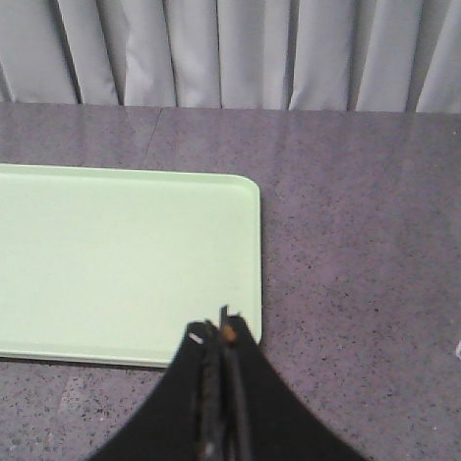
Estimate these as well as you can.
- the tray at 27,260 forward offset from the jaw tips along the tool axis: 12.0in
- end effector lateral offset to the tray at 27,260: left by 6.7in
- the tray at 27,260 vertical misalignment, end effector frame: down by 4.6in
